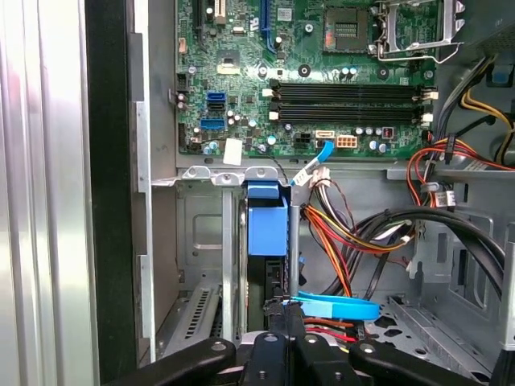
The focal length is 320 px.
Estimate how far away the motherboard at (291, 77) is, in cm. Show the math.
Physical span ≈ 24.7 cm
Edge pixels: (176, 76), (435, 79)
Span in pixels = sqrt((435 - 176)^2 + (79 - 76)^2) = 259 px
Distance from the camera = focal length * physical span / span in pixels = 320 * 24.7 / 259 = 30.5 cm
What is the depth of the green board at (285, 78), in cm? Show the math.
Physical span ≈ 23.5 cm
Edge pixels: (188, 78), (433, 78)
Span in pixels = 433 - 188 = 245 px
Distance from the camera = focal length * physical span / span in pixels = 320 * 23.5 / 245 = 30.7 cm
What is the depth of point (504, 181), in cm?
21.9
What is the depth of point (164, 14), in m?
0.27
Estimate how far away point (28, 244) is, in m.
0.33
